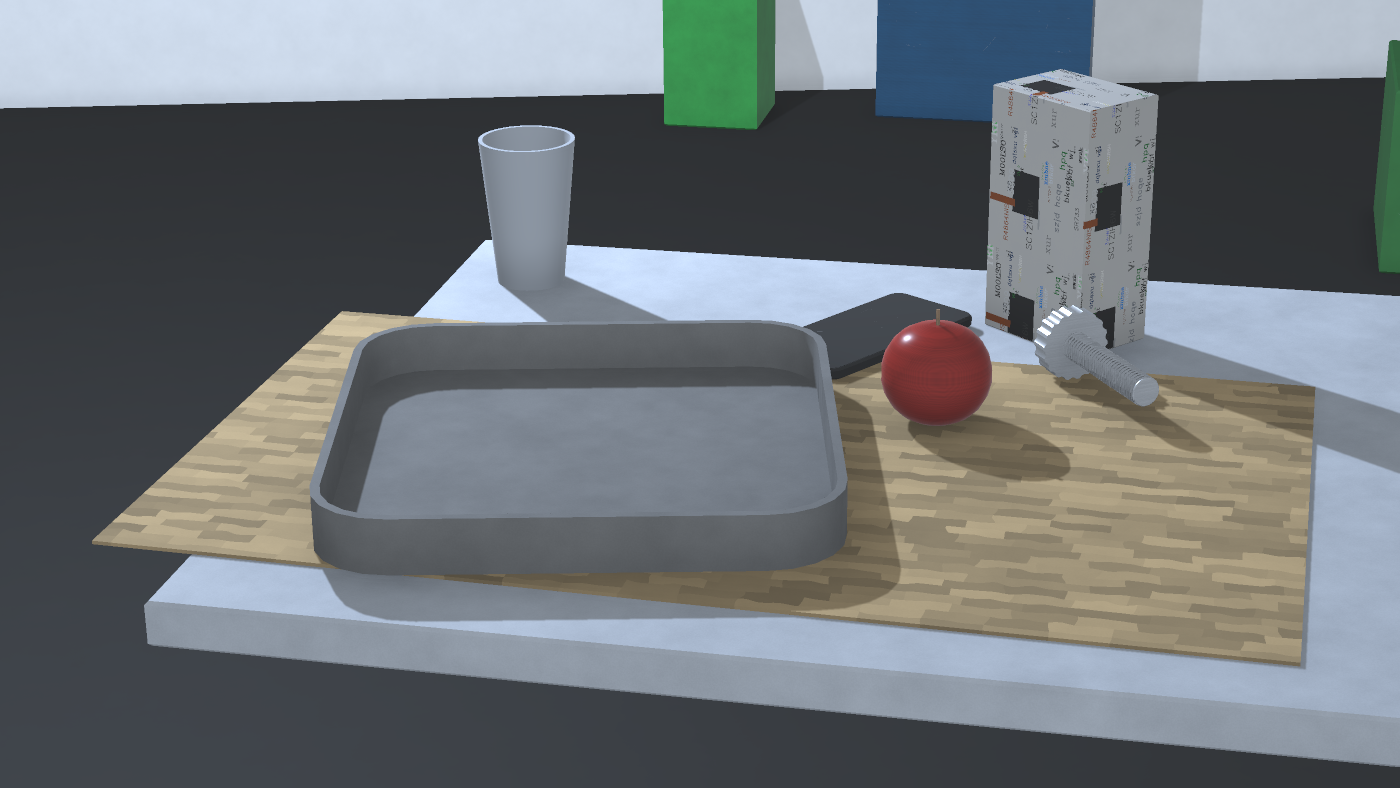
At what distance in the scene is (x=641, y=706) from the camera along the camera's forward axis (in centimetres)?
274.7

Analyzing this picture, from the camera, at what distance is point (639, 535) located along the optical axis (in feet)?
4.686

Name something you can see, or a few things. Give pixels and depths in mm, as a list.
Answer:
- box (1070, 203): 1716 mm
- tray (582, 450): 1593 mm

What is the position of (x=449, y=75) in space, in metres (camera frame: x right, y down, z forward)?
(-0.493, -0.627, 5.049)

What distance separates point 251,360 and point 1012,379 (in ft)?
7.191

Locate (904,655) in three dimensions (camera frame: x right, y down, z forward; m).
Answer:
(0.107, 0.137, 1.346)

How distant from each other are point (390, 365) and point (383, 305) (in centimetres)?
225.0

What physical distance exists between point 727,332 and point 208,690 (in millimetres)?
1260

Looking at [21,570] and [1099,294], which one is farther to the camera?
[21,570]

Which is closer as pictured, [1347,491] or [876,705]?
[876,705]

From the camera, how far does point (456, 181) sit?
178.83 inches

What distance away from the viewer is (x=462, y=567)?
1435mm

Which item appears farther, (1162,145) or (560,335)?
(1162,145)

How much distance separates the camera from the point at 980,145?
15.510 feet

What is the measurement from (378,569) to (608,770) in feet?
4.015

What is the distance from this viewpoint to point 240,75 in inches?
197.85

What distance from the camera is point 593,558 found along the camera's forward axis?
1433 mm

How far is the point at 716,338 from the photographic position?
1717mm
